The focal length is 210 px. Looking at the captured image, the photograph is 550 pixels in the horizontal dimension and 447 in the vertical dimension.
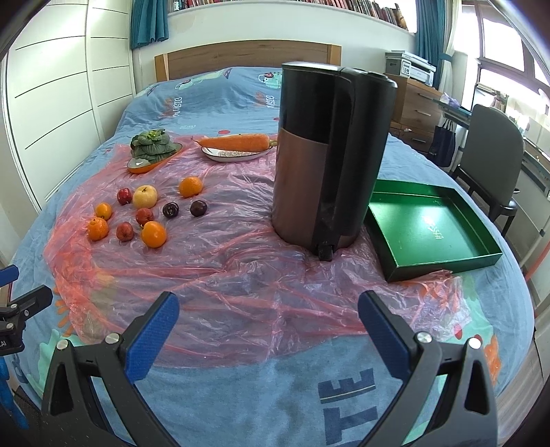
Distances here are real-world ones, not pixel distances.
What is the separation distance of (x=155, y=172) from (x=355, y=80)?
1.551 feet

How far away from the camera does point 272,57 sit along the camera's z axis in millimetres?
1279

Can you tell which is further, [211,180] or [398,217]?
[211,180]

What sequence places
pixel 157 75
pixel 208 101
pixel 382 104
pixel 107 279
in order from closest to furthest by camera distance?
pixel 382 104 → pixel 107 279 → pixel 208 101 → pixel 157 75

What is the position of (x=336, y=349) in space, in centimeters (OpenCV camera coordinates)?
(6.9, 12.2, 18.5)

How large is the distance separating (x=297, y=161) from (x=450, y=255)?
310mm

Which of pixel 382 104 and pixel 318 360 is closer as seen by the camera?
pixel 382 104

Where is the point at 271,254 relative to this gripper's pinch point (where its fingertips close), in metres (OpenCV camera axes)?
(0.003, -0.006, 0.150)

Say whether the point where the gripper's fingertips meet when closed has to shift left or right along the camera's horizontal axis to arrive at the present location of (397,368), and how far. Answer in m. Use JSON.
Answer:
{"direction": "right", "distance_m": 0.051}

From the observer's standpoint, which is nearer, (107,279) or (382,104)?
(382,104)

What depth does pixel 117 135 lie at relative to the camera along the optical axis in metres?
0.825

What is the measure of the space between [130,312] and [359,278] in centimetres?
28.8

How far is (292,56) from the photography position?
4.172 ft

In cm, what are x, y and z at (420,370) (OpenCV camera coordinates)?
(5.1, 4.7, 4.5)

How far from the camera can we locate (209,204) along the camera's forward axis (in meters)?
0.356

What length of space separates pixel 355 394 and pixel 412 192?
41.8cm

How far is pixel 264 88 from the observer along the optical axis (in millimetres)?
1038

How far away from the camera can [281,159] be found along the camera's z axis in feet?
0.818

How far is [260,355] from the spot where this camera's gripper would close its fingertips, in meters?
0.103

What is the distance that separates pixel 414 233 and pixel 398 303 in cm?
16.8

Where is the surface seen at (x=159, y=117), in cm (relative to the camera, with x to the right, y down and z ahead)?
(-61.8, -64.4, 95.5)

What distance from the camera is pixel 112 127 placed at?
1.146 meters

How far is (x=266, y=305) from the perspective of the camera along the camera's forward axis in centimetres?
21.5

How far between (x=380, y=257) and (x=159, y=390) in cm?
31.9

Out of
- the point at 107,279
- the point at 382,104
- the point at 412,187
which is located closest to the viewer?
the point at 382,104

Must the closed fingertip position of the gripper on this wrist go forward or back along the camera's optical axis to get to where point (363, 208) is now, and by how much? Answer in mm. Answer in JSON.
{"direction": "forward", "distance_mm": 38}

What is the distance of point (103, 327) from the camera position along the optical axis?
7.32 inches
